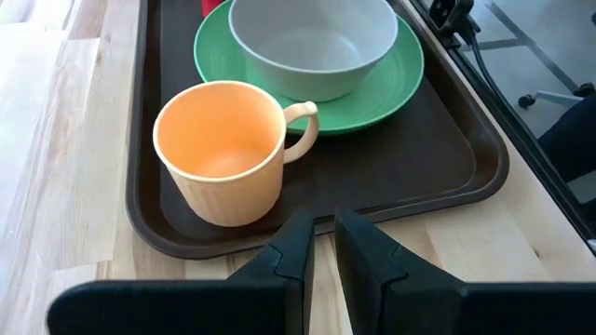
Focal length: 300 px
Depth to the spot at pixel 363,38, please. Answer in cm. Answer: Roughly 33.8 cm.
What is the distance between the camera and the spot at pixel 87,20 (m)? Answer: Roughly 0.400 m.
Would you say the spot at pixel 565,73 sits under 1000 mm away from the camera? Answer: No.
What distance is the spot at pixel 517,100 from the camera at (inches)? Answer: Roughly 65.4 in.
